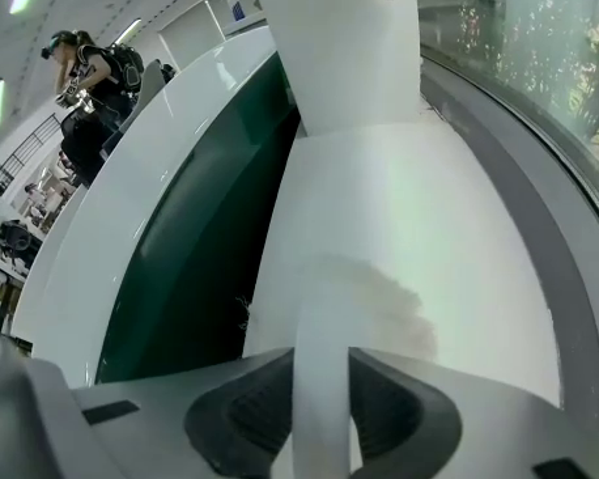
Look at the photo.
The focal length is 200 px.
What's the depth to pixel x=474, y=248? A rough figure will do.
0.14 m
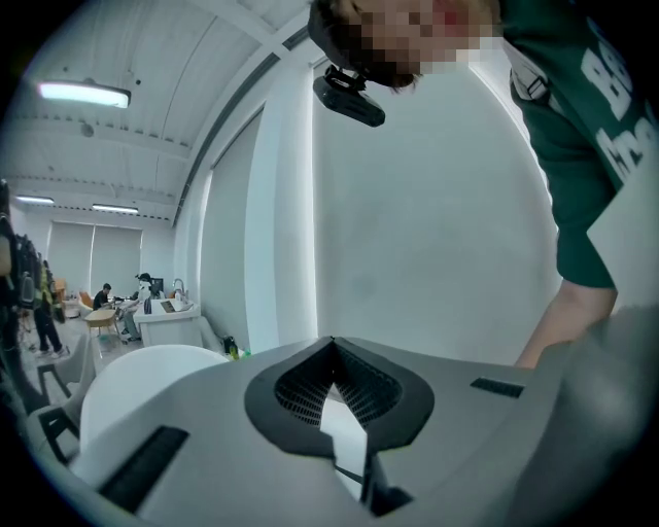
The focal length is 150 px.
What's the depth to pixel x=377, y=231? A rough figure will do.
0.44 m
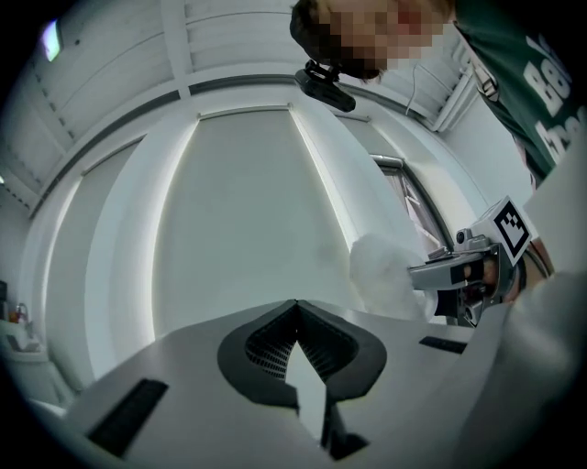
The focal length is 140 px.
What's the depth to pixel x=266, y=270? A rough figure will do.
0.42 m
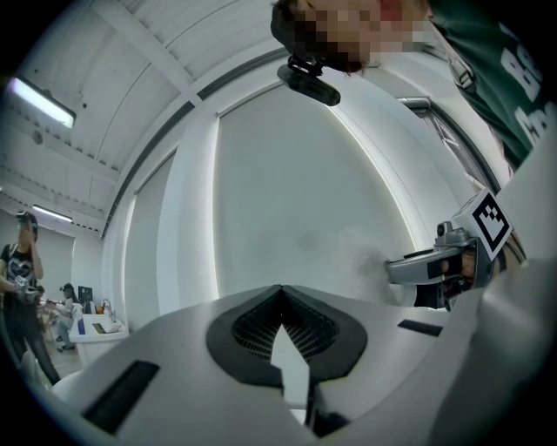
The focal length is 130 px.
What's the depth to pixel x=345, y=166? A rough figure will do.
0.44 m
